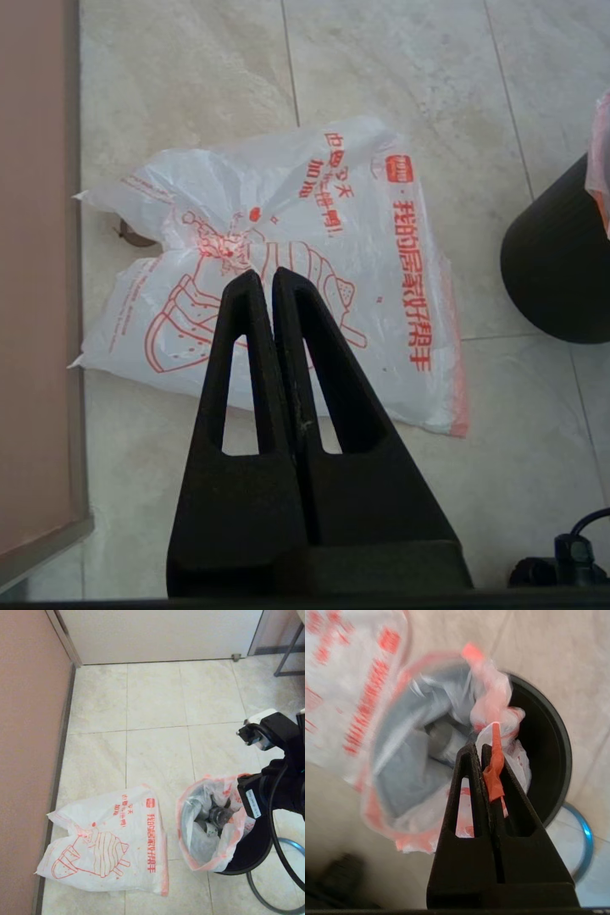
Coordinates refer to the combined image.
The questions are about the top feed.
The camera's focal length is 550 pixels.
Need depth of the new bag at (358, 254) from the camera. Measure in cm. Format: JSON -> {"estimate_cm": 66.7}
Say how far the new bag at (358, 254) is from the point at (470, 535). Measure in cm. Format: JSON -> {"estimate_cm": 35.1}
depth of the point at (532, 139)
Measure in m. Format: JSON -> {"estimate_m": 0.876}
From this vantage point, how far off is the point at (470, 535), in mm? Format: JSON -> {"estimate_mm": 674}
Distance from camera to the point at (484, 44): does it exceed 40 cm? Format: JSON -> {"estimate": true}
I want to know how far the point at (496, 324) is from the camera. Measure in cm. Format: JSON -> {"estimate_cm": 75.1}
